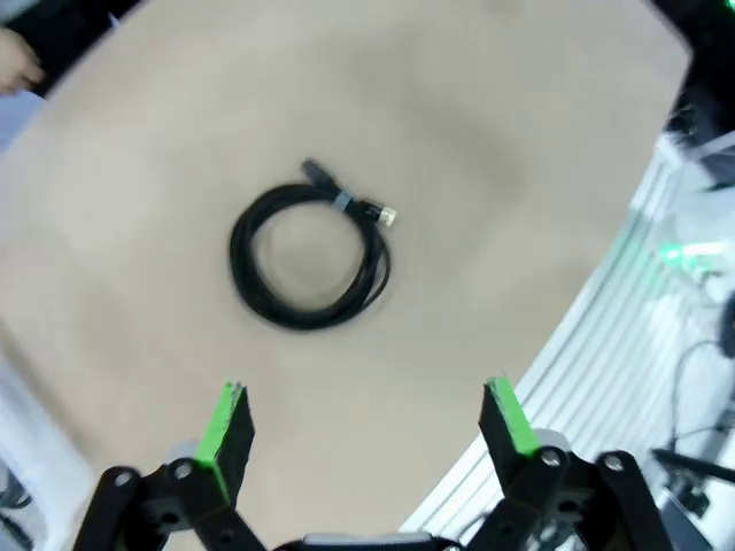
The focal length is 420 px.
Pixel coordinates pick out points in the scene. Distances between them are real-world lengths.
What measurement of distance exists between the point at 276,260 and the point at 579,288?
0.31 metres

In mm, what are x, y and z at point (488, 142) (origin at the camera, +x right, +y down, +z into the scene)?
(127, -145, 403)

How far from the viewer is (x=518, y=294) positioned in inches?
15.53

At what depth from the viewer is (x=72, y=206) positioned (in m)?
0.34

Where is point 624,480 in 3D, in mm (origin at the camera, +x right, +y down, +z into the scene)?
(64, 49, 81)

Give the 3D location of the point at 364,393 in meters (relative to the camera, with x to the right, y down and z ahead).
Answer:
(-0.002, 0.100, 0.367)

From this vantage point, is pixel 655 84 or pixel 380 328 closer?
pixel 380 328

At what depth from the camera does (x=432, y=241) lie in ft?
1.27

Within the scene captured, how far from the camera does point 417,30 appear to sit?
0.41 meters

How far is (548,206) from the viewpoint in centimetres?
40.8

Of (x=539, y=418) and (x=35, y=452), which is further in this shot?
(x=539, y=418)

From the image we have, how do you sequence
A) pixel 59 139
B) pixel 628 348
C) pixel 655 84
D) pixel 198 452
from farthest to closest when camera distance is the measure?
pixel 628 348
pixel 655 84
pixel 59 139
pixel 198 452

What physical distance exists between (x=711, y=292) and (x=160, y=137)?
0.88 metres

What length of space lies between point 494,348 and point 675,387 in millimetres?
494

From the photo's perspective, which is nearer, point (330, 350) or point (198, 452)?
point (198, 452)

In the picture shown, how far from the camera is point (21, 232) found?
0.33 metres

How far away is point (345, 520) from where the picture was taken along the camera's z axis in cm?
35.5

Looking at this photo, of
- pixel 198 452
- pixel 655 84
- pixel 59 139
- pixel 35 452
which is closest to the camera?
pixel 198 452

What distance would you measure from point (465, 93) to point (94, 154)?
0.39m

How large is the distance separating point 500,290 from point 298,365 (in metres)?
0.20

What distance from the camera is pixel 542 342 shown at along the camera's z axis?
395 mm

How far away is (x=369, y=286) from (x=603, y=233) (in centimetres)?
27.7

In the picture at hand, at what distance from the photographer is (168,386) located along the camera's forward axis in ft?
1.12
